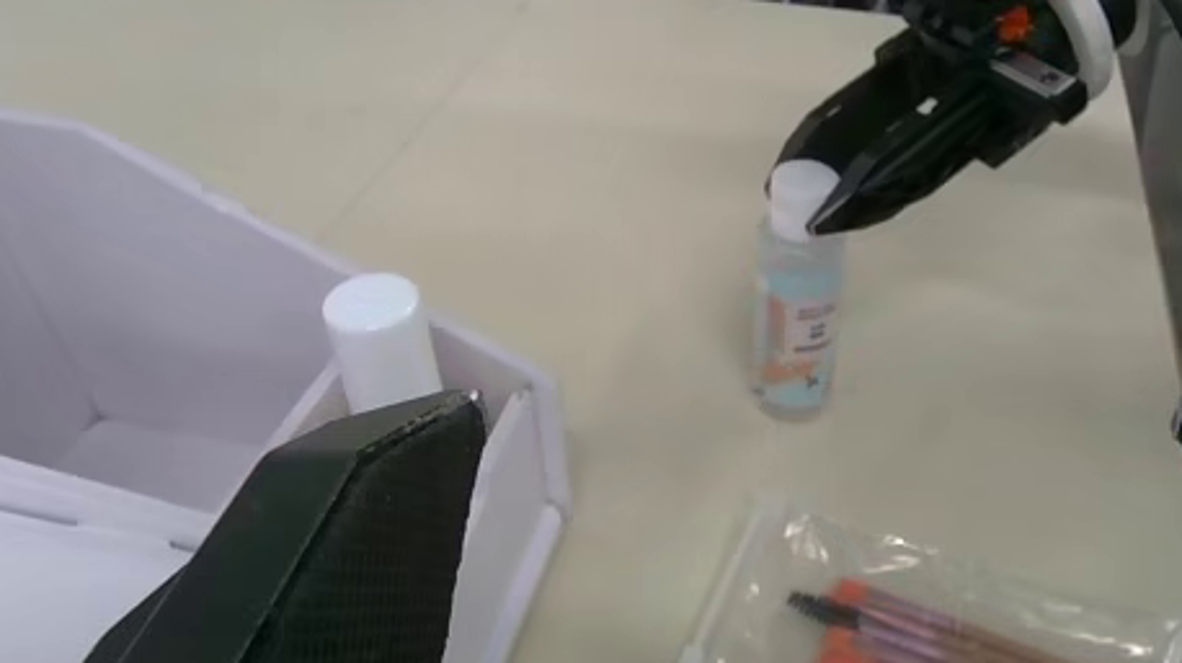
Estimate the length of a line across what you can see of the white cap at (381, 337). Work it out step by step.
Actual size ≈ 2.5 cm
Edge pixels: (333, 352), (427, 325)
Size in pixels = √((427 − 333)² + (352 − 325)²) = 98 px
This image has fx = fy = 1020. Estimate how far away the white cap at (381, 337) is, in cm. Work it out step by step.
Distance from the camera = focal length × actual size ÷ size in pixels = 1020 × 2.5 ÷ 98 = 26.0 cm
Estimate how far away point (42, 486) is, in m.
0.204
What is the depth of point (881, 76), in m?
0.372
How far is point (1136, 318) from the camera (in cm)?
46.2
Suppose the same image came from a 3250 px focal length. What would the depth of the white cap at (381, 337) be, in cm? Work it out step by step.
Distance from the camera = focal length × actual size ÷ size in pixels = 3250 × 2.5 ÷ 98 = 82.9 cm
